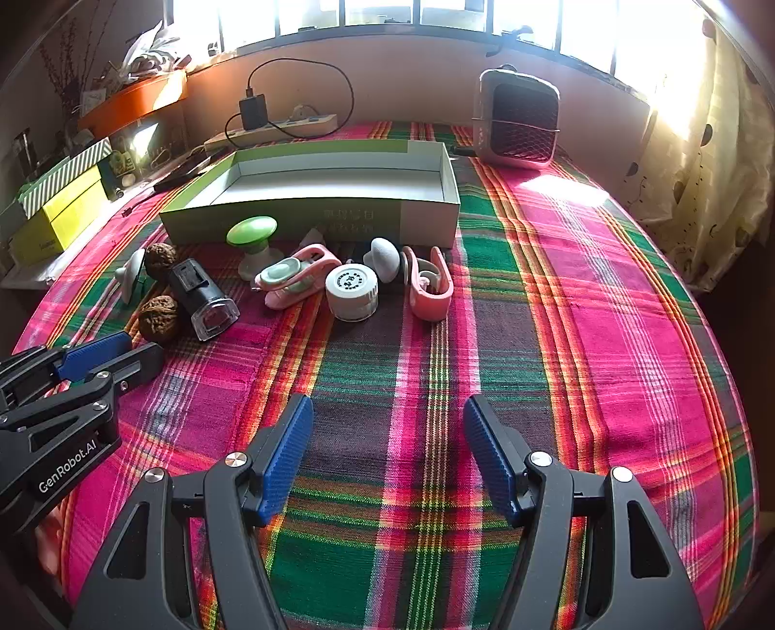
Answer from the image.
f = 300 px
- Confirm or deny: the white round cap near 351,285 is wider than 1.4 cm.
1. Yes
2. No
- 1. Yes
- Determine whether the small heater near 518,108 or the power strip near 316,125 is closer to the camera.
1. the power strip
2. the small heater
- 2. the small heater
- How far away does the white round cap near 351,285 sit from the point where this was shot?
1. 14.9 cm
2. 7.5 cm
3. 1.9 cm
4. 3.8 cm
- 1. 14.9 cm
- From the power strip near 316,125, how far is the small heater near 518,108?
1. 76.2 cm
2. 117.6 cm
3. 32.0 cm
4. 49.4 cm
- 3. 32.0 cm
